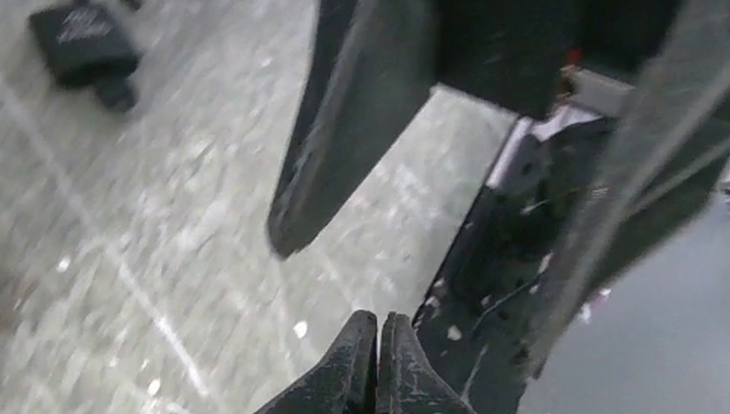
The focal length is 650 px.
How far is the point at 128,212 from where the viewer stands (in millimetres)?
449

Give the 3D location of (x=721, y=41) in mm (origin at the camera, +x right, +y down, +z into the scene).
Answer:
(65, -30, 115)

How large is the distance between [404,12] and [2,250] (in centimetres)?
34.7

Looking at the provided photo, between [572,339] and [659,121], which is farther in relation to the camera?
[572,339]

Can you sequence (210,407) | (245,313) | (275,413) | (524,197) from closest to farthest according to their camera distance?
(275,413) < (210,407) < (245,313) < (524,197)

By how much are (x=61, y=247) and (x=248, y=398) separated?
0.154m

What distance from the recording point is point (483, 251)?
55.7 centimetres

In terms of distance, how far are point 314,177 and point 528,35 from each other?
70 millimetres

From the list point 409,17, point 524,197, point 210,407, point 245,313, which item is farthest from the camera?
point 524,197

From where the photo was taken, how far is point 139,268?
1.438 feet

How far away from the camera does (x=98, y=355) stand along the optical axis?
408 mm

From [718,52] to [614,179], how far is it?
29 mm

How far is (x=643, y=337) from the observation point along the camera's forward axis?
61.7cm

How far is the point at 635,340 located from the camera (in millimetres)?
611

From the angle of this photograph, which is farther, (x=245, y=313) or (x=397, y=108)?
(x=245, y=313)

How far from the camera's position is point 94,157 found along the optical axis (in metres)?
0.452

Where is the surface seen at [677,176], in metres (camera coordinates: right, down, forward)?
(0.073, -0.007, 0.147)

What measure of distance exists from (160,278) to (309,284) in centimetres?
10.6

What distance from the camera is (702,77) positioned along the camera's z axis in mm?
117

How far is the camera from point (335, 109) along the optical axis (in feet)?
0.475

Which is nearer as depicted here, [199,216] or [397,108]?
[397,108]

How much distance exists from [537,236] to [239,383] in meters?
0.273

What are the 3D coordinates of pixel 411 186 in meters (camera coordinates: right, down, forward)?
(0.040, -0.017, 0.561)
